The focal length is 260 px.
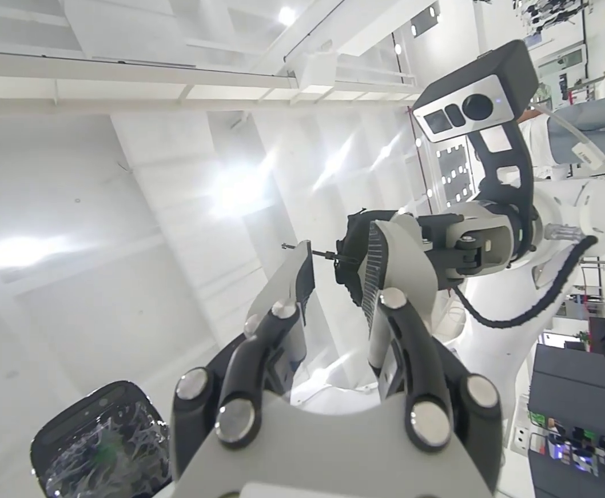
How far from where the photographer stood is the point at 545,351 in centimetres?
382.7

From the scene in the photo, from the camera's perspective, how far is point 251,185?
213.09 inches

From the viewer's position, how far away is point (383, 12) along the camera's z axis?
13.536 feet

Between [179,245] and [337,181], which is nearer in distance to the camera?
[179,245]

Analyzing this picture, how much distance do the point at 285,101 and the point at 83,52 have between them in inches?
123.72

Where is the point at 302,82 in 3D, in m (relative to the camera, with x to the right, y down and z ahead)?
(0.042, -3.540, 5.300)

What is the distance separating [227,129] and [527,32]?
621.6cm

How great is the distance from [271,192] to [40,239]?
11.638 ft

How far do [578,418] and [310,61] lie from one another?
763.5 centimetres

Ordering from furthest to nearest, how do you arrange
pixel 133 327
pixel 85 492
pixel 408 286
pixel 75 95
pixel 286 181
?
1. pixel 286 181
2. pixel 133 327
3. pixel 75 95
4. pixel 85 492
5. pixel 408 286

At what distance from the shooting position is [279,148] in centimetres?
548.8

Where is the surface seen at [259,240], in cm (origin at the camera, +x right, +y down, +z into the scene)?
(-86.3, -20.3, 560.6)

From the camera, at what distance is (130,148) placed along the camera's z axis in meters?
4.394

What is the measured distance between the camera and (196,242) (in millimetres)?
5067

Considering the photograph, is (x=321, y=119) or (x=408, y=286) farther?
(x=321, y=119)

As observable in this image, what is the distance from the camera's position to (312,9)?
4.745 metres

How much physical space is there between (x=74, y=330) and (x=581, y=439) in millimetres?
7783

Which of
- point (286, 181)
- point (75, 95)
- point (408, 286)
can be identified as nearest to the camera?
point (408, 286)

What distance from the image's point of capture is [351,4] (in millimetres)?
4409

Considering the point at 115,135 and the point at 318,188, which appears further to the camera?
the point at 318,188

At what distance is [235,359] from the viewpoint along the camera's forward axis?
0.252ft

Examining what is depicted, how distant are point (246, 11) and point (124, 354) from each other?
6270 millimetres

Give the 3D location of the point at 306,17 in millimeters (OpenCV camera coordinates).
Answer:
(105, -4550, 4879)
